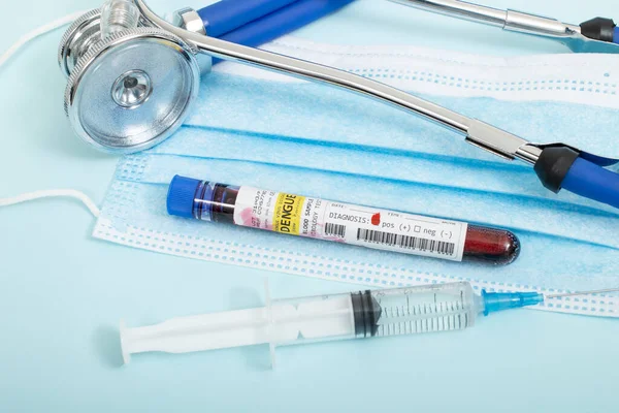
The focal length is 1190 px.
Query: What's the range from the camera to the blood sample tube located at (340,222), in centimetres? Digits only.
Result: 35.5
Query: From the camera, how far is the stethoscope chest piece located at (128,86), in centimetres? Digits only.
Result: 37.1
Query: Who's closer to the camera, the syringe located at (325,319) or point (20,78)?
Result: syringe located at (325,319)
